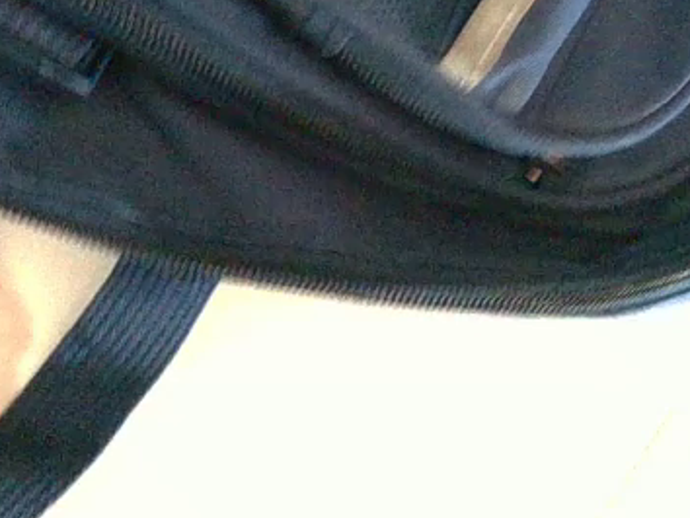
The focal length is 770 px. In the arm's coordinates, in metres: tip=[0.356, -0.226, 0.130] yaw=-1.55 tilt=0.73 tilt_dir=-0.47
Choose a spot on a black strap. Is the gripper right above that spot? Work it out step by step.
Black strap: at (16, 466)
Going straight down, the gripper lands at: (163, 377)
Offset right in the picture ≈ -0.033 m
Offset up in the picture ≈ -0.017 m
Picture right, in the arm's axes = (cos(yaw), sin(yaw)) = (cos(-1.55), sin(-1.55)) = (0.021, -1.000)
Picture up, in the arm's axes = (-sin(yaw), cos(yaw)) = (1.000, 0.021)
Move = offset right × picture right + offset up × picture up = -0.033 × (0.021, -1.000) + (-0.017) × (1.000, 0.021) = (-0.018, 0.033) m
Goal = tip + move = (0.356, -0.226) + (-0.018, 0.033) = (0.338, -0.193) m
Length of the move = √((-0.018)² + 0.033²) = 0.038 m
Lined up (within 0.02 m)? 0.038 ≥ 0.02, so no
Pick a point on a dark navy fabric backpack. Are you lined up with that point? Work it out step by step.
Dark navy fabric backpack: at (529, 4)
Going straight down, the gripper lands at: (163, 377)
Offset right in the picture ≈ 0.062 m
Offset up in the picture ≈ 0.080 m
Picture right, in the arm's axes = (cos(yaw), sin(yaw)) = (cos(-1.55), sin(-1.55)) = (0.021, -1.000)
Picture up, in the arm's axes = (-sin(yaw), cos(yaw)) = (1.000, 0.021)
Move = offset right × picture right + offset up × picture up = 0.062 × (0.021, -1.000) + 0.080 × (1.000, 0.021) = (0.081, -0.060) m
Goal = tip + move = (0.356, -0.226) + (0.081, -0.060) = (0.437, -0.286) m
Length of the move = √(0.081² + (-0.060)²) = 0.101 m
Lined up (within 0.02 m)? 0.101 ≥ 0.02, so no
